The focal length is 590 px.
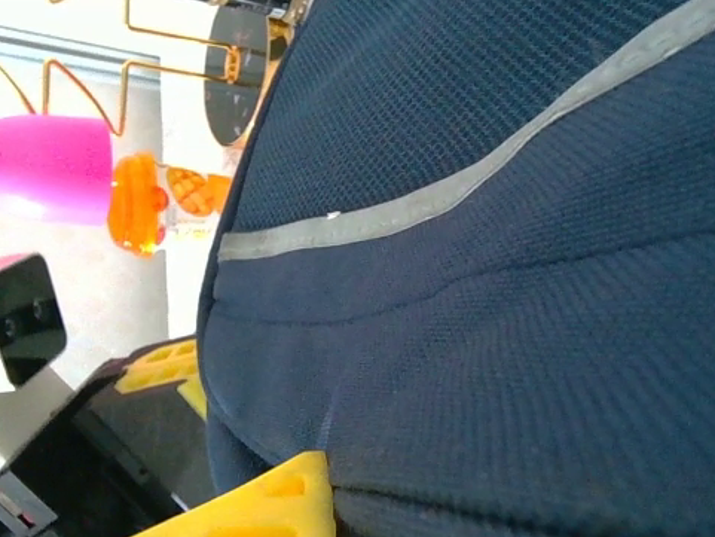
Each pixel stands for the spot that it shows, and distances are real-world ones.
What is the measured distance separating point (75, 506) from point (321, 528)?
15.6cm

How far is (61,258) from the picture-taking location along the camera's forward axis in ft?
2.543

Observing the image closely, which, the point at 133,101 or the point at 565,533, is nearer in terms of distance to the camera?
the point at 565,533

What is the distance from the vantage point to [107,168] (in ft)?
1.421

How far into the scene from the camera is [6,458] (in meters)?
0.188

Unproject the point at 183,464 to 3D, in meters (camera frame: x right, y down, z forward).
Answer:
(-0.060, 0.067, 0.199)

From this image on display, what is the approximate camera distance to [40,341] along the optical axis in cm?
21.4

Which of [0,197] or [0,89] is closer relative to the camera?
[0,197]

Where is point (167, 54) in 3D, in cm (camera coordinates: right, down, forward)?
(-25.6, -28.8, 78.3)

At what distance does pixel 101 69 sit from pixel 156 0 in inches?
6.59

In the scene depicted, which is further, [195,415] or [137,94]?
[137,94]

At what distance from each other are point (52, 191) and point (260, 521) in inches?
16.37

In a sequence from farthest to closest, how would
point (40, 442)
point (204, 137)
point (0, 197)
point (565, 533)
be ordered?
1. point (204, 137)
2. point (0, 197)
3. point (40, 442)
4. point (565, 533)

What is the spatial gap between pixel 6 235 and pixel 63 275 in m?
0.084

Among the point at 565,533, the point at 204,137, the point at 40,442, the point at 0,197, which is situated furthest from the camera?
the point at 204,137

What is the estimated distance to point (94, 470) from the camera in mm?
200

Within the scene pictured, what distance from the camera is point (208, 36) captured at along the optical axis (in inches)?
23.62

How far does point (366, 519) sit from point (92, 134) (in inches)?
16.96

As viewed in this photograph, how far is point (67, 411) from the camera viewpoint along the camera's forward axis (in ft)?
0.656

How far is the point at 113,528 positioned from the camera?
0.647ft

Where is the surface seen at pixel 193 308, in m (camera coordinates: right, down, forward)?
(-0.197, 0.048, 0.702)

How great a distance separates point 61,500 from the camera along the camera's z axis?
0.610 ft

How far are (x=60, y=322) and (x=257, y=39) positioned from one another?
35.6 centimetres
